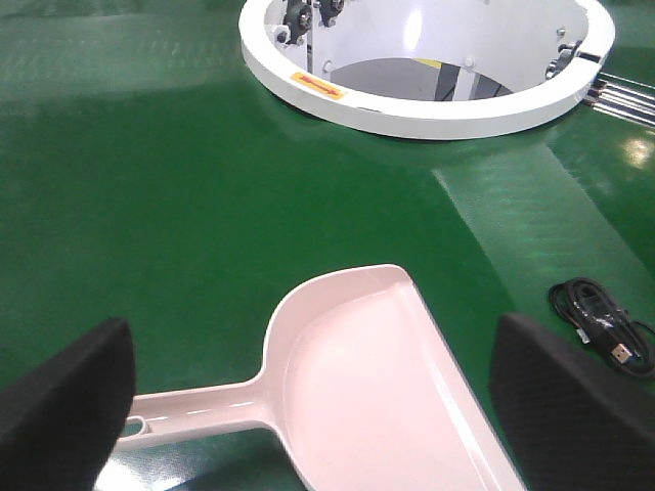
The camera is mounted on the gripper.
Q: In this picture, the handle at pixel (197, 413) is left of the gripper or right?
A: Left.
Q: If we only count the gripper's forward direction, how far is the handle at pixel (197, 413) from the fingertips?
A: Approximately 159 millimetres.
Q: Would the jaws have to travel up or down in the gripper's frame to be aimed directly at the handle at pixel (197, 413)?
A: Down.
